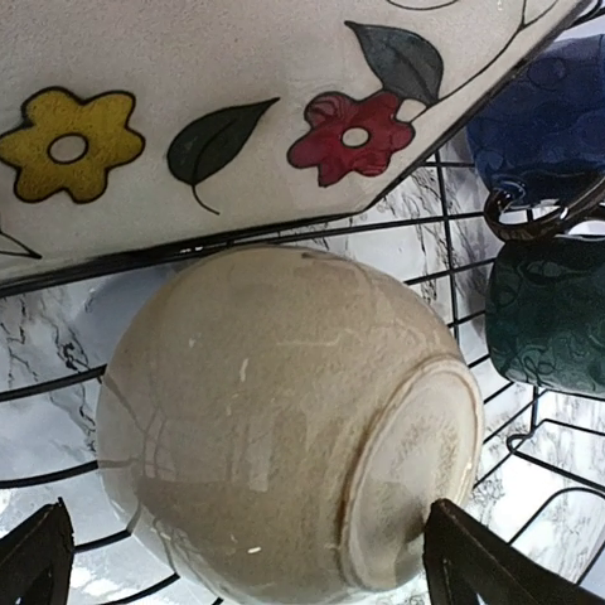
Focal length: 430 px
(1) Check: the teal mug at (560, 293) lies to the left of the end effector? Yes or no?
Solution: No
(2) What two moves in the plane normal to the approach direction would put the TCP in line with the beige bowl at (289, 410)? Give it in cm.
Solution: Right 0.8 centimeters / up 3.7 centimeters
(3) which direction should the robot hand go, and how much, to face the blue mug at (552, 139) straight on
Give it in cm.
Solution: Right 14.0 centimeters / up 9.7 centimeters
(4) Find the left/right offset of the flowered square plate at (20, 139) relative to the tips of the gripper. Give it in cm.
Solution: Left 4.7 centimeters
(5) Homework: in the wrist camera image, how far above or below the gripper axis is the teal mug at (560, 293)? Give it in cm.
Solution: Up 2.7 centimeters
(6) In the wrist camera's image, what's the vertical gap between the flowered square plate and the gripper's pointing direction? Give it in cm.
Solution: Up 8.8 centimeters
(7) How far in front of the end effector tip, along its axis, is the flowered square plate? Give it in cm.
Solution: About 2.1 centimeters
